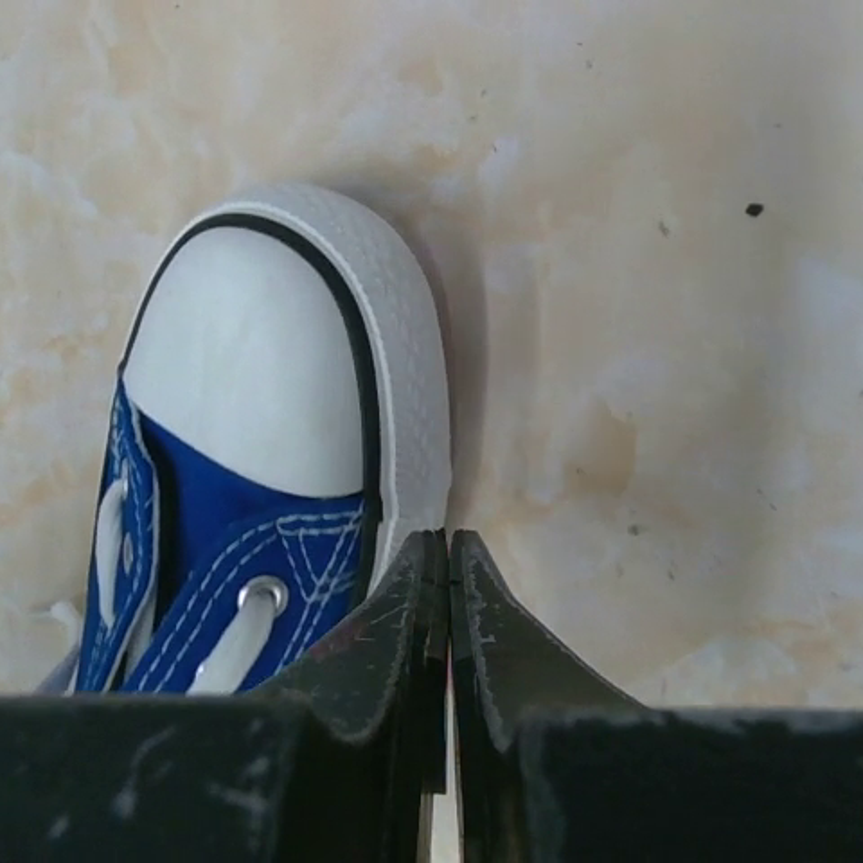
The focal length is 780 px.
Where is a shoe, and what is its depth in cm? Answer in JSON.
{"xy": [279, 448], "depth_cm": 15.0}
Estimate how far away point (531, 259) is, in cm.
16.5
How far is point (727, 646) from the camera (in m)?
0.158
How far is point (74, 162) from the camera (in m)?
0.225
